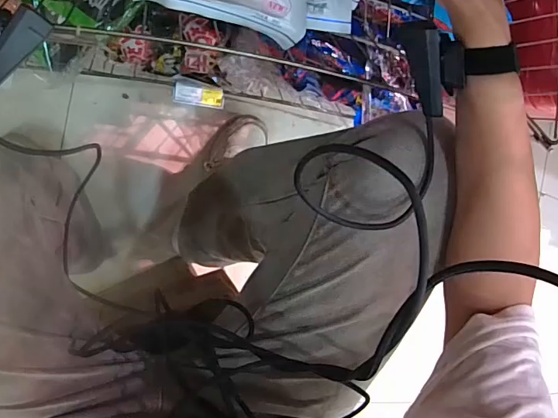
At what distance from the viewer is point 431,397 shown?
0.34 metres

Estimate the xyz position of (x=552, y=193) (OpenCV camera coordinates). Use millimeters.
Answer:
(786, -42, 1184)

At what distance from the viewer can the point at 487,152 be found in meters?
0.34

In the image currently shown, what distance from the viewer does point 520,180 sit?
33.2cm

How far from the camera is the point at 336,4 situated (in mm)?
427

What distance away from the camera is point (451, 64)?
0.33 metres

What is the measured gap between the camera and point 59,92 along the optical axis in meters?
0.77

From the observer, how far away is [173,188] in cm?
85.5

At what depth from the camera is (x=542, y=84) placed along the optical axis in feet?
1.79

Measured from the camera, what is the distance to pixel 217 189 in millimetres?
695
